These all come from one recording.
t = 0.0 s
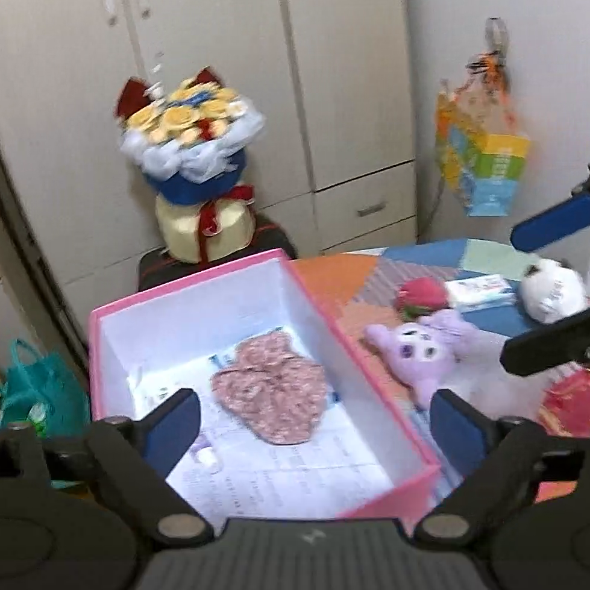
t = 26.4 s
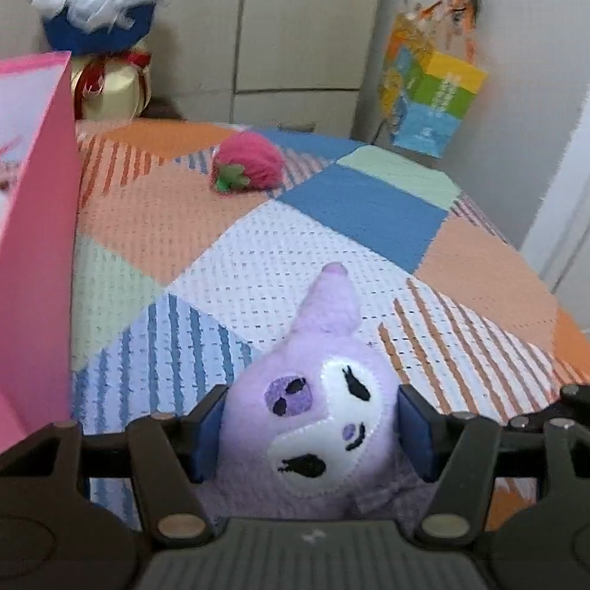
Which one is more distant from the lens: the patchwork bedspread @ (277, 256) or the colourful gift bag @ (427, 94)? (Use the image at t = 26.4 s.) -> the colourful gift bag
